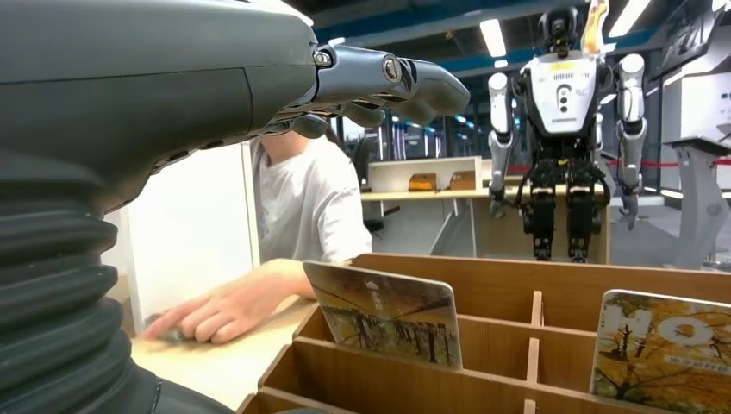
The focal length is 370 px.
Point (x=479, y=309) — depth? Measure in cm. 18.3 cm
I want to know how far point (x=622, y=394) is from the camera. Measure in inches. 4.4 in
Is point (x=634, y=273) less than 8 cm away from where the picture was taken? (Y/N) N
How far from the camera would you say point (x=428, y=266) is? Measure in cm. 19.3 cm
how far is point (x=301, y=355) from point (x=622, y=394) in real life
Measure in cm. 11.9 cm
